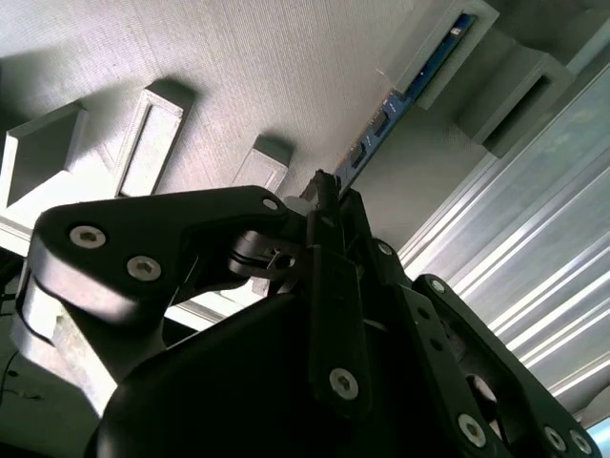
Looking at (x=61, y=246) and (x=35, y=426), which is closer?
(x=61, y=246)

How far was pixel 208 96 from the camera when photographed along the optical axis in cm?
15.4

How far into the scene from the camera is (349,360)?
7.3 centimetres

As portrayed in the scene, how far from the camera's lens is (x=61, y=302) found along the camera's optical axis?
0.071 metres

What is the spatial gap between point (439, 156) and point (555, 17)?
6.3 cm

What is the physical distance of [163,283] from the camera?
7.3cm

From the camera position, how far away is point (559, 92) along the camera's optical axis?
5.00 inches

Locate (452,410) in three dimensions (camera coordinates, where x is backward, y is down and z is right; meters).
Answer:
(-0.069, 0.034, 0.027)

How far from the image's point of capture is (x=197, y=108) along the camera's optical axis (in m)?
0.157

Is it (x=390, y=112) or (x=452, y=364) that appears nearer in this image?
(x=452, y=364)

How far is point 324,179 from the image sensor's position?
0.484 ft

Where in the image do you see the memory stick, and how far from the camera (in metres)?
(382, 124), 0.146 metres

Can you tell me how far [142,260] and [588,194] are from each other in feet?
0.655

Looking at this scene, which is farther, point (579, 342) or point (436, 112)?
point (579, 342)

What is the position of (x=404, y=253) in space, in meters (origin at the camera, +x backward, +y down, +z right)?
(-0.199, 0.014, 0.053)

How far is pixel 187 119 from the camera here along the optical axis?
0.160m

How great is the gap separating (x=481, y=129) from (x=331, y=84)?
59 mm

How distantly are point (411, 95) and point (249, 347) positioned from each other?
0.331 ft
